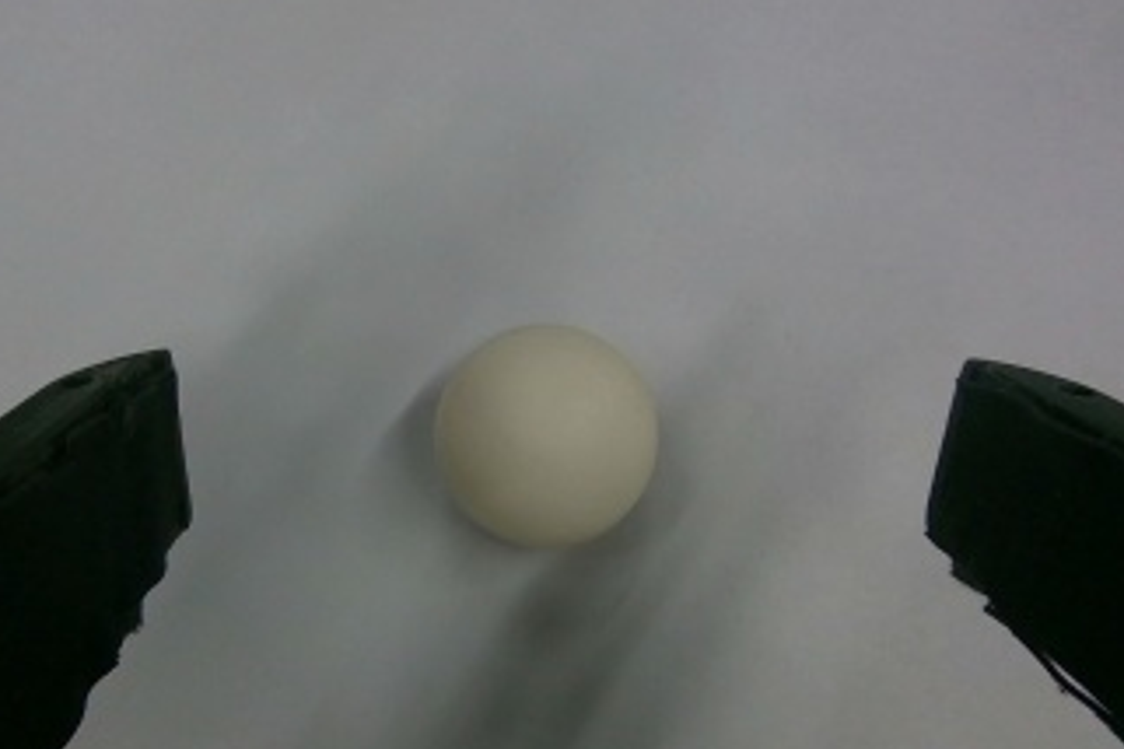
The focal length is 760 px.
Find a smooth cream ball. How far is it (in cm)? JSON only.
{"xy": [544, 414], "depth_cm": 12.3}
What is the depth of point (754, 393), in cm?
16.0
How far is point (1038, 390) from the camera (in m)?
0.07
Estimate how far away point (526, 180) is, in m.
0.18
